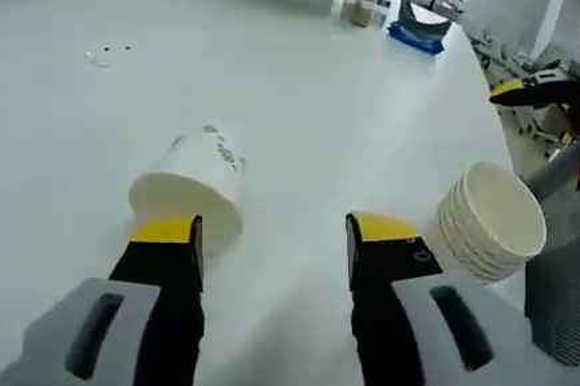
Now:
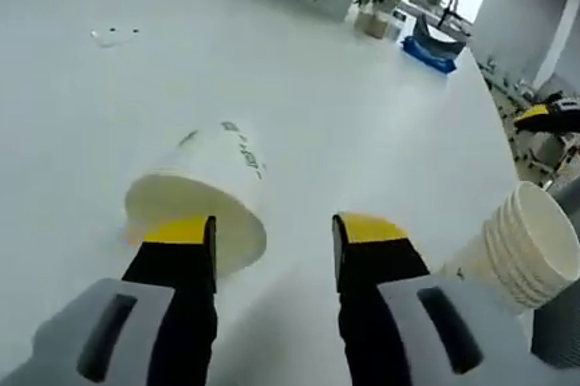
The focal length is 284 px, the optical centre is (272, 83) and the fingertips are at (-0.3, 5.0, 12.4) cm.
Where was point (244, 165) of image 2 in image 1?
[221, 161]
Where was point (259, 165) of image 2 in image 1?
[235, 160]
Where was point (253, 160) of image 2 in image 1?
[230, 155]
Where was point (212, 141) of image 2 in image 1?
[194, 143]
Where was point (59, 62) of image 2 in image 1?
[60, 85]
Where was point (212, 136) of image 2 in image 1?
[194, 139]
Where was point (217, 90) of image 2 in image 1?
[204, 96]
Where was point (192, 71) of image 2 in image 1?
[180, 80]
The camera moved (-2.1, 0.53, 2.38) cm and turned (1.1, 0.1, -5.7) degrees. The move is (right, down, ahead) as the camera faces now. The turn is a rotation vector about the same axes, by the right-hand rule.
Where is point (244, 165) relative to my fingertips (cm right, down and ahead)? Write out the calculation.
Match in image 1: (221, 161)
Lens distortion: small
Corrected for the turn = (221, 161) rotated by (-1.1, -0.1, 5.7) degrees = (212, 161)
Shift in x = 212 − 244 = -32 px
Pixels from centre = 212 − 272 = -60 px
Depth = (focal length × move right − pixels from centre × move ahead) / shift = (284 × (-2.1) − (-60) × 2.38) / (-32) = (-596.4 − (-142.8)) / (-32) = -453.6 / (-32) = 14.2 cm
Right of the camera = (x − centre x) × depth / focal length = (244 − 272) × 14.2 / 284 = -1.4 cm
Down from the camera = (y − centre y) × depth / focal length = (165 − 83) × 14.2 / 284 = 4.1 cm
Offset = (right, down, depth) − fingertips = (-1.4, 4.1, 14.2) − (-0.3, 5.0, 12.4) = (-1.1, -0.9, 1.8) cm
Between the fingers? no
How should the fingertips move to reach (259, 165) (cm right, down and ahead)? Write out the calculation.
Match in image 1: (235, 160)
Lens distortion: small
Corrected for the turn = (235, 160) rotated by (-1.1, -0.1, 5.7) degrees = (227, 162)
Shift in x = 227 − 259 = -32 px
Pixels from centre = 227 − 272 = -45 px
Depth = (focal length × move right − pixels from centre × move ahead) / shift = (284 × (-2.1) − (-45) × 2.38) / (-32) = (-596.4 − (-107.1)) / (-32) = -489.3 / (-32) = 15.3 cm
Right of the camera = (x − centre x) × depth / focal length = (259 − 272) × 15.3 / 284 = -0.7 cm
Down from the camera = (y − centre y) × depth / focal length = (165 − 83) × 15.3 / 284 = 4.4 cm
Offset = (right, down, depth) − fingertips = (-0.7, 4.4, 15.3) − (-0.3, 5.0, 12.4) = (-0.4, -0.6, 2.9) cm
Between the fingers? no
